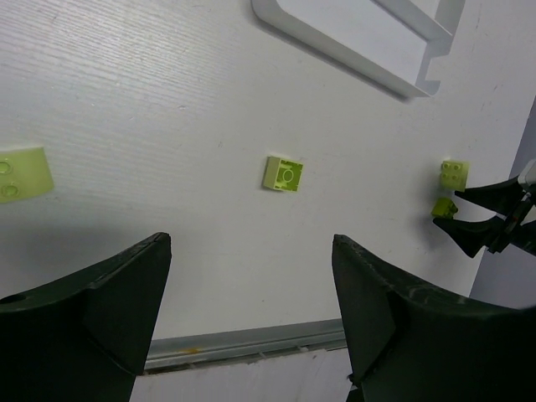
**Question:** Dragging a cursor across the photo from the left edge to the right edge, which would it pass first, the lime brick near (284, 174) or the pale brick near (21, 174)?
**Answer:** The pale brick

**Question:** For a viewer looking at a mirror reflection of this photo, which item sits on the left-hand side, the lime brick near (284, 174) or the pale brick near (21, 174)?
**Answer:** The lime brick

